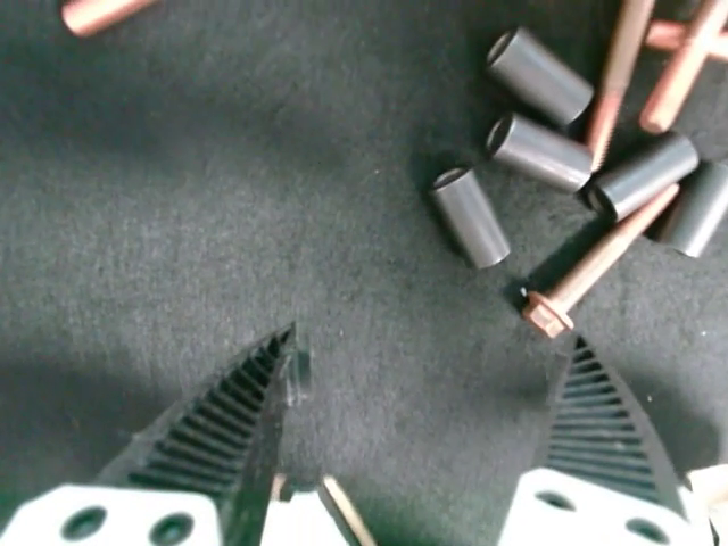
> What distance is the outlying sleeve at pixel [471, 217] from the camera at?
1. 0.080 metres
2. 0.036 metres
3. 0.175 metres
3.
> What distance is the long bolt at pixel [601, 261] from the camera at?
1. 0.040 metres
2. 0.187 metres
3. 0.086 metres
2.
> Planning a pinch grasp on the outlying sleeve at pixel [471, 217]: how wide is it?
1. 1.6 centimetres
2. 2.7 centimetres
1.
